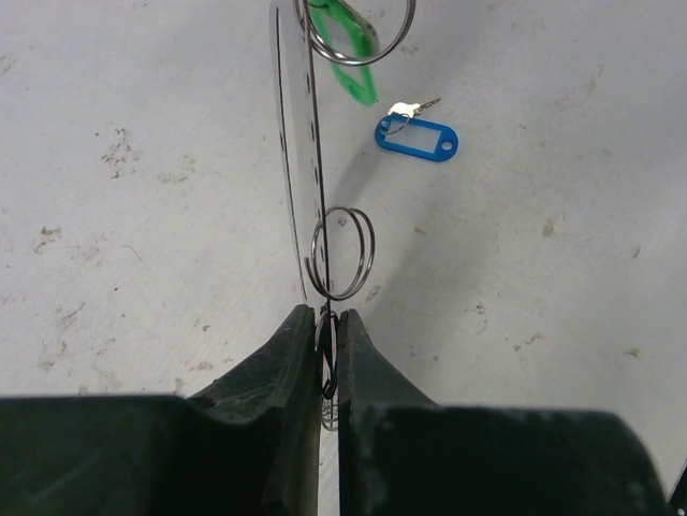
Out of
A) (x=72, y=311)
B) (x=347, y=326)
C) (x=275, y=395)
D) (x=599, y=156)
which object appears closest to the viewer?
(x=275, y=395)

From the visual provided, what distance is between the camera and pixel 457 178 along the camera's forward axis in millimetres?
257

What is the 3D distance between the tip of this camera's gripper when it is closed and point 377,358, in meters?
0.05

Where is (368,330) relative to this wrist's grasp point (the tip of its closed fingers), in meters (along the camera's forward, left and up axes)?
(0.088, -0.017, -0.018)

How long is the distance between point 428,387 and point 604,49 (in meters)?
0.22

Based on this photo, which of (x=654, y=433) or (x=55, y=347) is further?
(x=55, y=347)

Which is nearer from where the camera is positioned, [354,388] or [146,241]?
[354,388]

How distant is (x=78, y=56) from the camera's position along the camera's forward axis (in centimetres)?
33.8

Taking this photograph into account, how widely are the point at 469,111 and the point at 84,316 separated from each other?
0.829 ft

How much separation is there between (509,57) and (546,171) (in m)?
0.08

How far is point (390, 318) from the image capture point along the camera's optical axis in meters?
0.24

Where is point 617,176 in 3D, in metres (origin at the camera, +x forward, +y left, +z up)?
(0.242, -0.144, 0.043)

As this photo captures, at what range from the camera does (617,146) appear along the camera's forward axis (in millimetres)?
248

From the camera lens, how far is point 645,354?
212 millimetres

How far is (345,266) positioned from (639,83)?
7.65 inches

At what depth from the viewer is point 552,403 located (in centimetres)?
21.2

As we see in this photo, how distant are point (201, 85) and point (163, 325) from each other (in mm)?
161

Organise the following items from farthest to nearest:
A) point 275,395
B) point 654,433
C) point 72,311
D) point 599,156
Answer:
point 72,311
point 599,156
point 654,433
point 275,395

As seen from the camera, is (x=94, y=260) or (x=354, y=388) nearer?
(x=354, y=388)

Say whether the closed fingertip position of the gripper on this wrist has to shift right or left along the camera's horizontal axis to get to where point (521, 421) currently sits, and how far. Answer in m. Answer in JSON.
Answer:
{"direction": "right", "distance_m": 0.017}

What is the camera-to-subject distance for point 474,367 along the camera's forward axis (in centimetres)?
22.3

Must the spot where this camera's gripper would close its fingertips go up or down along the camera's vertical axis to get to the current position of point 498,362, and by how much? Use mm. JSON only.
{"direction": "down", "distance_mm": 32}

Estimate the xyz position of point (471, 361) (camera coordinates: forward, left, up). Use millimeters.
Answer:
(224, -62, -50)

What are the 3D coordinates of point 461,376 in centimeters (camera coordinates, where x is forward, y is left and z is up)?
(22.2, -5.7, -5.7)

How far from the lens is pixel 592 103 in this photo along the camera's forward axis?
0.26m

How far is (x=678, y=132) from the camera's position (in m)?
0.24

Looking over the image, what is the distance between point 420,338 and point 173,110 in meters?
0.22
